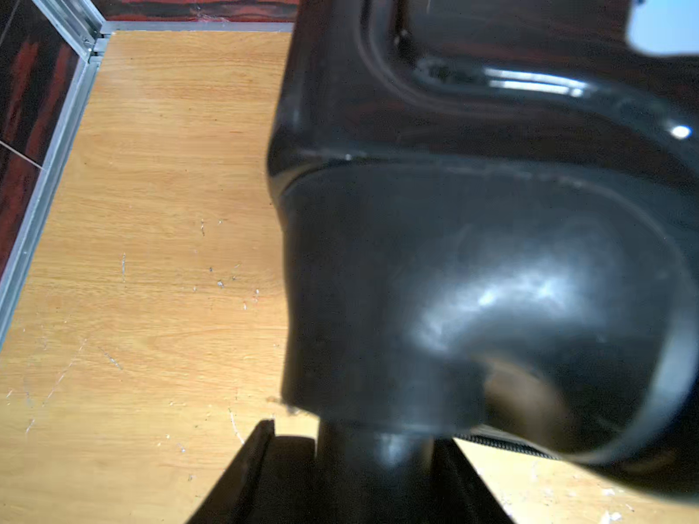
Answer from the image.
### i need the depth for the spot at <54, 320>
Approx. 0.268 metres

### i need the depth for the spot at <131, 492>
Approx. 0.233 metres

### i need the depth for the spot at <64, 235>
Approx. 0.293 metres

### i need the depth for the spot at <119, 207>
Approx. 0.302 metres

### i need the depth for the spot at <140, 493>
Approx. 0.233 metres

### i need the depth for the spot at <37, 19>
Approx. 0.339 metres

